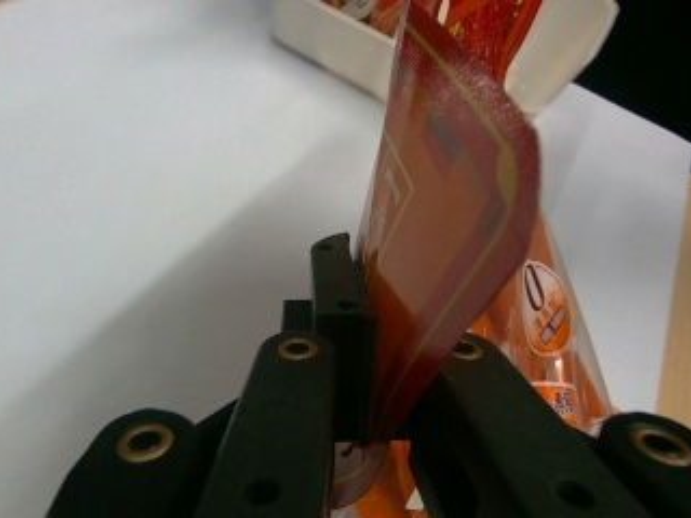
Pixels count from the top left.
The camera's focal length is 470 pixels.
greater camera distance (the point at (132, 301), the point at (676, 195)) = the point at (676, 195)
distance camera to the point at (573, 52) = 14.0 in
further back: the point at (495, 152) or the point at (18, 277) = the point at (18, 277)
Euclidean distance the point at (318, 165) to the point at (18, 277) = 7.2 in
the point at (676, 195) ↔ the point at (495, 152) distance = 17.0 in
3D dist the point at (573, 52) to the point at (309, 195) = 9.0 in
the point at (309, 195) observed depth = 11.5 in
